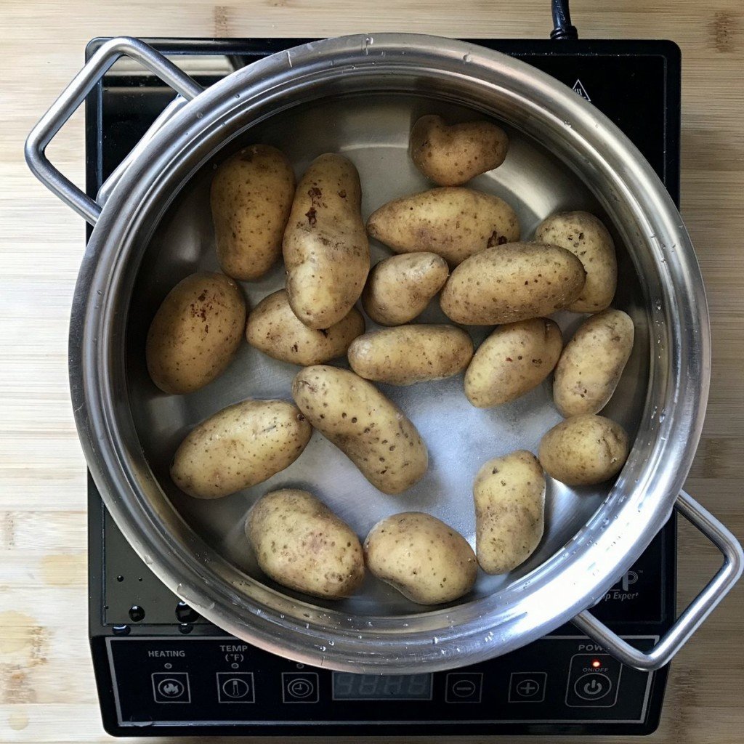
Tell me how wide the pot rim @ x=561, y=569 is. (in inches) About 11 inches.
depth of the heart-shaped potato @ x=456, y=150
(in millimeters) 585 millimeters or so.
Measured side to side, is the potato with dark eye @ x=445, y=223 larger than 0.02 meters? Yes.
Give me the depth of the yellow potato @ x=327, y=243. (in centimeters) Maybe 57 centimeters.
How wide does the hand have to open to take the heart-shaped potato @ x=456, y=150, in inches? That'd be about 1 inch.
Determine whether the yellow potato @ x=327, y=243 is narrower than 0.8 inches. No.
